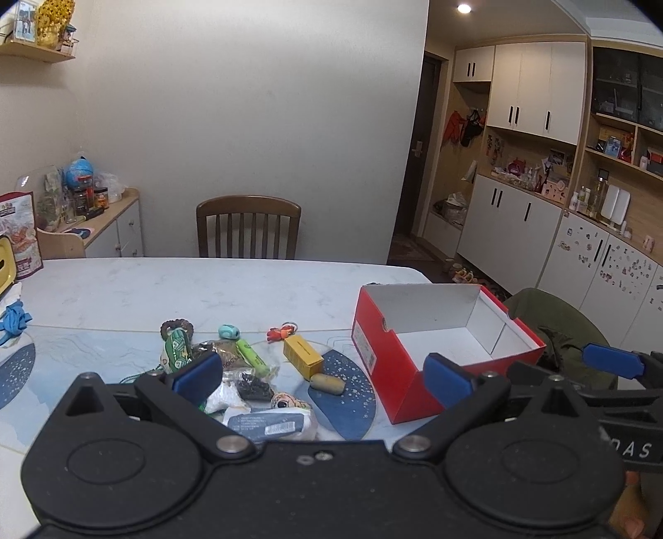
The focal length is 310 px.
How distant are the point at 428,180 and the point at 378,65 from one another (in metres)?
2.14

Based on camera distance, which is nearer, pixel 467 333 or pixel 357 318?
pixel 357 318

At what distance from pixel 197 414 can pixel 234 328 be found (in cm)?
45.8

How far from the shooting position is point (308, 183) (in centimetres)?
139.2

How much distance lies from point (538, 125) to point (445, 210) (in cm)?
141.3

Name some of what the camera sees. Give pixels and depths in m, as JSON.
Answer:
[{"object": "yellow box", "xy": [303, 355], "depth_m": 0.464}, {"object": "orange keychain", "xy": [281, 332], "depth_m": 0.532}, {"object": "wooden chair", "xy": [249, 228], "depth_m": 1.352}, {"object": "green tube", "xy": [252, 357], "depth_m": 0.467}, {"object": "white table", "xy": [207, 286], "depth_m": 0.654}, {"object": "red shoe box", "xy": [388, 353], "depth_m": 0.420}]

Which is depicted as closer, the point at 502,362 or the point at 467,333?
the point at 502,362

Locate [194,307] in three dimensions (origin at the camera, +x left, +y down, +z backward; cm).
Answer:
(26.2, 5.0, -58.0)

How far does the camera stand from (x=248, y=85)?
109.8 centimetres

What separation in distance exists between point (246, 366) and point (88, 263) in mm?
600

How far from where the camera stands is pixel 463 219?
2.71 metres

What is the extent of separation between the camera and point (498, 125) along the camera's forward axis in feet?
6.82

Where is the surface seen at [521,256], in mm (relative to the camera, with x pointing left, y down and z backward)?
(-1498, -204, -2021)

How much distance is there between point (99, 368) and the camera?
1.272 feet

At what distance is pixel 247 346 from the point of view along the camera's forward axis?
48.6 cm

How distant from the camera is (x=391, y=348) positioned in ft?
1.36

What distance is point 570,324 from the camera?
2.299 feet

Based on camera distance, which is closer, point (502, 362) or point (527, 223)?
point (502, 362)
